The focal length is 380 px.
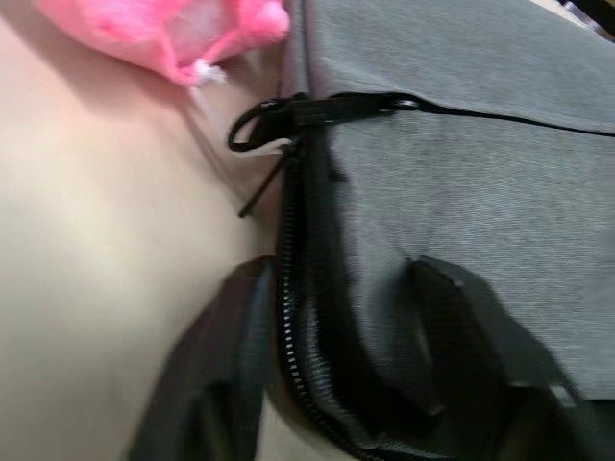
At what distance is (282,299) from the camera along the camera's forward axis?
0.094 meters

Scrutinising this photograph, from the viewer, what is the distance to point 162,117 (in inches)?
5.62

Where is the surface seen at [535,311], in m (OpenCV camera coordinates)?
(0.064, 0.023, 0.105)

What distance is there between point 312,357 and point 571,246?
0.287 ft

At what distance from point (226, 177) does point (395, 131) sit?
0.063 meters

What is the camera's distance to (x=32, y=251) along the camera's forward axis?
0.098 metres

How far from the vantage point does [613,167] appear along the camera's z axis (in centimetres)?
13.3

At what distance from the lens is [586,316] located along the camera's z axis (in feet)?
0.343

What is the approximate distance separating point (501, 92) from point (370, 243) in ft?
0.270

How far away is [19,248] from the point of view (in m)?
0.097

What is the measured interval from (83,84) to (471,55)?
0.143 m

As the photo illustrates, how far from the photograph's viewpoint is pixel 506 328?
2.68 inches

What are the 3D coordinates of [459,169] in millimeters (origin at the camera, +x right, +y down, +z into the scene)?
(45, -17, 110)

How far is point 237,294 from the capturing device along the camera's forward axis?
76 millimetres

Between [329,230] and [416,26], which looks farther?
[416,26]

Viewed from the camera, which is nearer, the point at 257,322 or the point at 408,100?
the point at 257,322

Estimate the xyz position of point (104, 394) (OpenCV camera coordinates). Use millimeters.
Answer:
(-48, 39, 88)

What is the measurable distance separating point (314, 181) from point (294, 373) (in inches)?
1.88

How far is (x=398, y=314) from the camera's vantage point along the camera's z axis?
0.296ft
